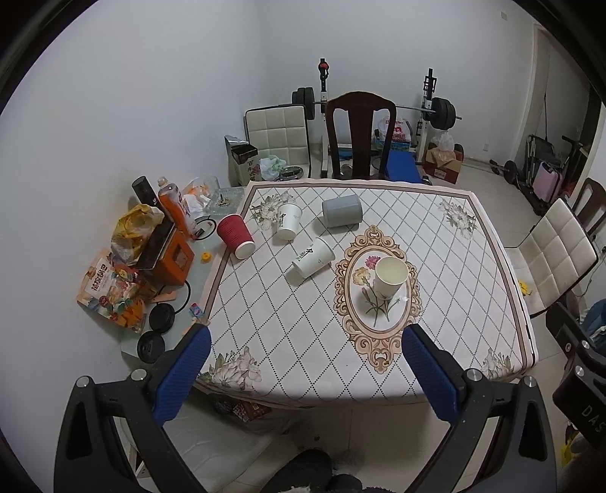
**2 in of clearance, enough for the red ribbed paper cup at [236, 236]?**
No

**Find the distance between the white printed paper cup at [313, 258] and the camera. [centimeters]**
Depth: 54.3 cm.

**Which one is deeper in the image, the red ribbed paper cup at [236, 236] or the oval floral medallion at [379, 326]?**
The red ribbed paper cup sits farther back.

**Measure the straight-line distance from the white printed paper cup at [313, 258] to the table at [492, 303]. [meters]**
It comes to 0.508 m.

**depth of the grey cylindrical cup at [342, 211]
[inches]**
The depth is 24.3 in.

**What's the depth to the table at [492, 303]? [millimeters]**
Approximately 464 mm.

